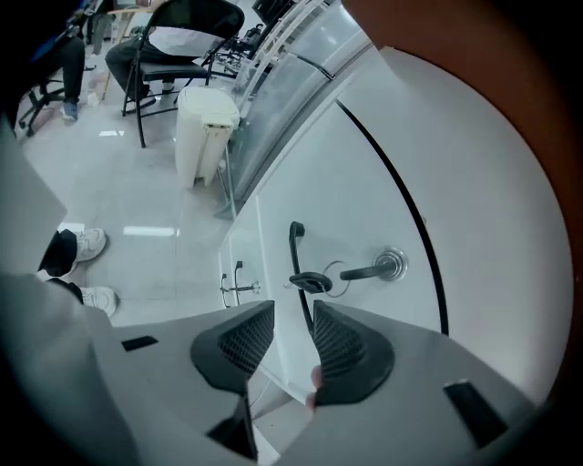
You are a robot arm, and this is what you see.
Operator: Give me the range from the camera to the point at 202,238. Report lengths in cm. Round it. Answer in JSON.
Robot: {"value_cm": 57}
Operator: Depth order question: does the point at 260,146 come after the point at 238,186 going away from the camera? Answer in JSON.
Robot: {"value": false}
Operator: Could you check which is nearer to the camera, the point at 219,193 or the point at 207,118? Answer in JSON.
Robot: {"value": "point at 207,118"}
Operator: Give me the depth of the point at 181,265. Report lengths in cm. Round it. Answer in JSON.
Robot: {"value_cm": 48}
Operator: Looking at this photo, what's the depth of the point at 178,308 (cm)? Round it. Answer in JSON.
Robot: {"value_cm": 42}
